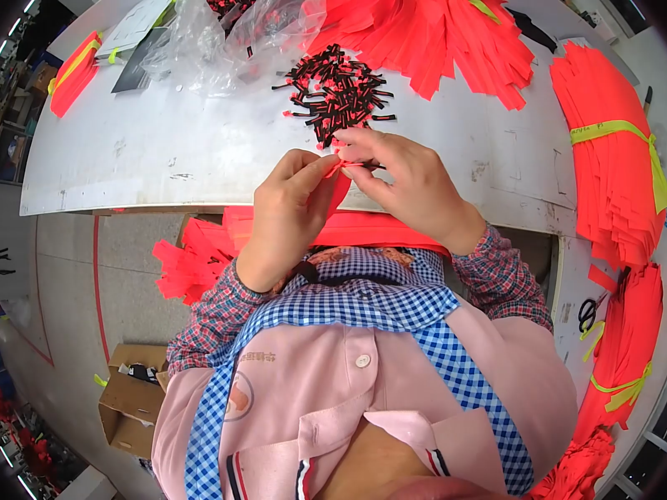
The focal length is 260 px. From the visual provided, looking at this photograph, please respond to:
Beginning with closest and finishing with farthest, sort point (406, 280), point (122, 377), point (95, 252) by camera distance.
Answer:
point (406, 280) < point (122, 377) < point (95, 252)

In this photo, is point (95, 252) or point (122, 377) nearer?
point (122, 377)

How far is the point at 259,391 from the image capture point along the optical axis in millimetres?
167

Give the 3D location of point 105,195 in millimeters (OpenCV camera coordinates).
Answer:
(-610, -151, 471)

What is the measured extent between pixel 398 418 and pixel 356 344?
0.287 ft

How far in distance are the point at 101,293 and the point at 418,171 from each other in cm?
192.6

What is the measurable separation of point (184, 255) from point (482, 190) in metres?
1.090

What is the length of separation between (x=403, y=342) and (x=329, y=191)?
0.519 feet

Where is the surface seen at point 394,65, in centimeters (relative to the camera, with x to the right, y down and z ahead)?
(13.7, -41.1, 44.9)

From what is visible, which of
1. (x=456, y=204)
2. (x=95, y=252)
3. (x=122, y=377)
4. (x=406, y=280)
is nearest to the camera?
(x=456, y=204)

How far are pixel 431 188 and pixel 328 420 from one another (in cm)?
18.5

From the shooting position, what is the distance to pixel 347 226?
48.9cm

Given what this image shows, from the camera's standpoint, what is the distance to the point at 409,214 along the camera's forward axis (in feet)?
0.716

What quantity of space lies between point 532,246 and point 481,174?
911 millimetres

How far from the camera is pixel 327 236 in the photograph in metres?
0.498

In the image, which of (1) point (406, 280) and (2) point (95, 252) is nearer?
(1) point (406, 280)

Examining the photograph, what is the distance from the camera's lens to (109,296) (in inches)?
46.09

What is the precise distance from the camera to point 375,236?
473mm

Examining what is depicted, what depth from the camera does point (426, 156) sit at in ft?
0.614

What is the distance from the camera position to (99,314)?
1.218 m

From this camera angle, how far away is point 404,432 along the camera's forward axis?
0.115 meters

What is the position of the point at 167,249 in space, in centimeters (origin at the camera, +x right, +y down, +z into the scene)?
(-70.1, -0.5, 91.9)
